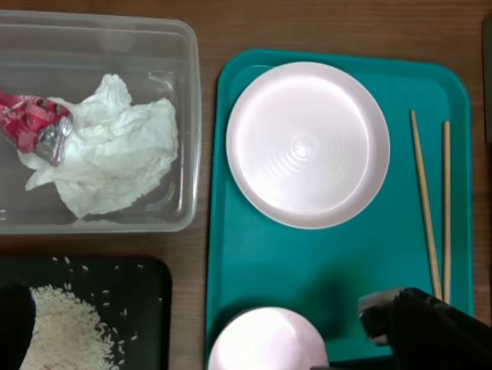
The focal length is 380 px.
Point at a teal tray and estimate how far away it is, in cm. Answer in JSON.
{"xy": [305, 271], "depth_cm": 42.3}
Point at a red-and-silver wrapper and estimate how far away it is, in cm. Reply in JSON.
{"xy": [32, 120], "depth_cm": 35.6}
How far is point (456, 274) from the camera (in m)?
0.435
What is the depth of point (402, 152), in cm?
44.7
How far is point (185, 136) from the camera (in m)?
0.412
